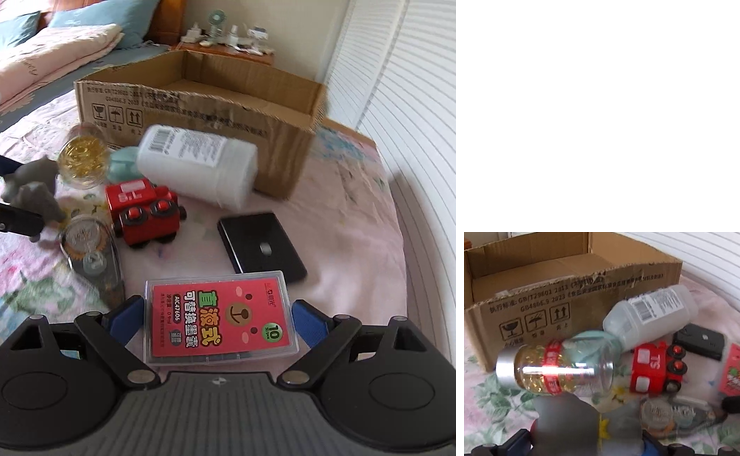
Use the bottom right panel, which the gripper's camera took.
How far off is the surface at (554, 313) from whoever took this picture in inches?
roughly 8.6in
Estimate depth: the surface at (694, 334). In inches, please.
roughly 10.7in
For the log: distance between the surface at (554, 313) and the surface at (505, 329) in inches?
roughly 1.9in
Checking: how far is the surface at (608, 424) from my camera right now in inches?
roughly 4.9in
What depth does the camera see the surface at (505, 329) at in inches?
roughly 7.8in
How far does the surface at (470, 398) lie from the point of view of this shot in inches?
roughly 7.6in
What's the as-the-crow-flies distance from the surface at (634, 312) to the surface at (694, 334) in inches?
roughly 4.3in
